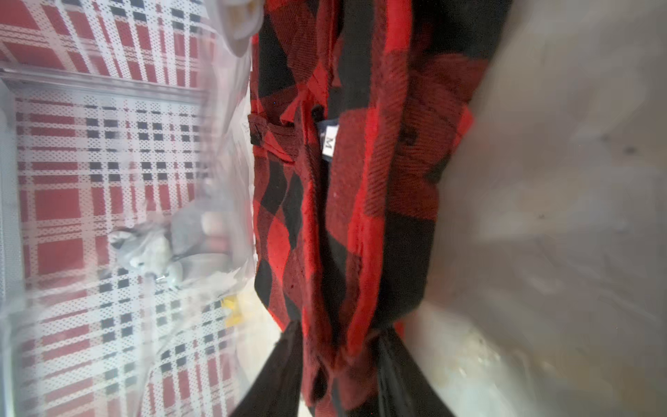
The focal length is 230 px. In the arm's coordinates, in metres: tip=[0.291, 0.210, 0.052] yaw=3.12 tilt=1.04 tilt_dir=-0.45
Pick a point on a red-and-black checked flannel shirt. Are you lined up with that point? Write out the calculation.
Red-and-black checked flannel shirt: at (380, 65)
Going straight down, the gripper lands at: (409, 308)
Offset right in the image ≈ 0.023 m (measured in the arm's xy plane; from this camera angle, the point appears left of the landing spot)
Offset up in the image ≈ 0.091 m
Image right, in the arm's axes = (cos(yaw), sin(yaw)) = (cos(3.12), sin(3.12)) = (-1.000, 0.022)
Image up, in the arm's axes = (-sin(yaw), cos(yaw)) = (-0.022, -1.000)
Move = offset right × image right + offset up × image up = 0.023 × (-1.000, 0.022) + 0.091 × (-0.022, -1.000) = (-0.025, -0.090) m
Goal = tip + move = (0.291, 0.210) + (-0.025, -0.090) = (0.266, 0.120) m
Distance to move = √((-0.025)² + (-0.090)²) = 0.093 m
Lined up (within 0.02 m)? 0.093 ≥ 0.02, so no
